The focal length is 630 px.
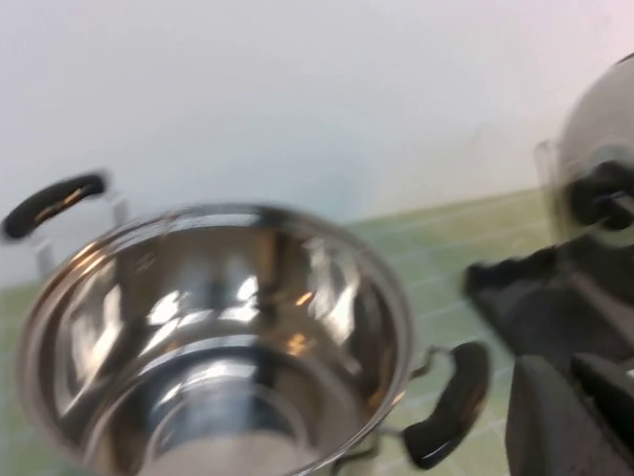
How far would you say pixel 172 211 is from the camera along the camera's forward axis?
47.3 cm

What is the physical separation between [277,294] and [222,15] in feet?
0.77

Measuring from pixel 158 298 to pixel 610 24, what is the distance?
0.54 m

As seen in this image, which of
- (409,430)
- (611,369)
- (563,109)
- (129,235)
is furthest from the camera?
(563,109)

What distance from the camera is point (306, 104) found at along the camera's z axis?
0.60m

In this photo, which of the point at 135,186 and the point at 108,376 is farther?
the point at 135,186

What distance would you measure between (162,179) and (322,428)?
27.6 cm

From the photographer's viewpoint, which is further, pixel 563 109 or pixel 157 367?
pixel 563 109

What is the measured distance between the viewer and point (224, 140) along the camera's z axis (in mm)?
592

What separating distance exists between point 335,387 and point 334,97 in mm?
275

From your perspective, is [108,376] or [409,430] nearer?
[409,430]

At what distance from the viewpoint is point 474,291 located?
2.031 ft

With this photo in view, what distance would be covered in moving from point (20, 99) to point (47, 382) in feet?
0.82

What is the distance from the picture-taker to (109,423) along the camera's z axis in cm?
45.5

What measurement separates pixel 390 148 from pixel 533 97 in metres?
0.17

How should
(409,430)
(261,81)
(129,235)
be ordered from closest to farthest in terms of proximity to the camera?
(409,430) < (129,235) < (261,81)

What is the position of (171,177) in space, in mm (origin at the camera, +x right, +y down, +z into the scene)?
(-137, -57, 596)

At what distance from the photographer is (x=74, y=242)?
60.3 centimetres

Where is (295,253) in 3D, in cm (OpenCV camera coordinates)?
(-1.7, 1.2, 48.7)

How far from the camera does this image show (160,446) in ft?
1.51

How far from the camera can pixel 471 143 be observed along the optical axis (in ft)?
2.30

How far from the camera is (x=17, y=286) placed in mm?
610

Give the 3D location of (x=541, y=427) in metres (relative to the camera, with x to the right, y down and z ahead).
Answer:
(0.032, 0.027, 0.090)
